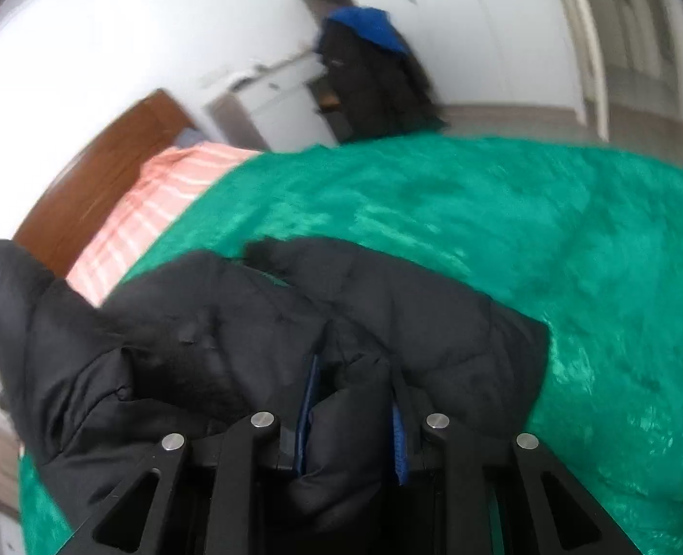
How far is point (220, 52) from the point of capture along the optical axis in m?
1.348

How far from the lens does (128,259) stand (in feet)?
3.275

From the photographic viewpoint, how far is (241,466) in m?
0.064

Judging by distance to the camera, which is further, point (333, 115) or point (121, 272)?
point (333, 115)

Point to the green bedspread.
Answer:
[544, 239]

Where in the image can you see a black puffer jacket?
[263, 326]

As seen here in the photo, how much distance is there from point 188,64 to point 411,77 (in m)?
1.389

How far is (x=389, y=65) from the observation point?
4.678 feet

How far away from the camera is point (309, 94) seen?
165.5 cm

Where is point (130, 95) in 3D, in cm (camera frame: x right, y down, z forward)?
(-119.7, -103.1, 113.3)

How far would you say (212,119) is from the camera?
1.495m

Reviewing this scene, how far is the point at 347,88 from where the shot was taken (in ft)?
4.801

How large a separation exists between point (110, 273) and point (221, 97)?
117.0 centimetres

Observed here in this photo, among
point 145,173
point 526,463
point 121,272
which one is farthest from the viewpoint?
point 145,173

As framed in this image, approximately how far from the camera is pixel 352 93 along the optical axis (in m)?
1.468

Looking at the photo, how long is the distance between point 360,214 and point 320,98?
1.698 metres

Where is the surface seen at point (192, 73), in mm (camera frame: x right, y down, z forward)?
(-890, -1207, 1300)

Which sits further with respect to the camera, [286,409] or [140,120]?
[140,120]

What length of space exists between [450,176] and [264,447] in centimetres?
38.4
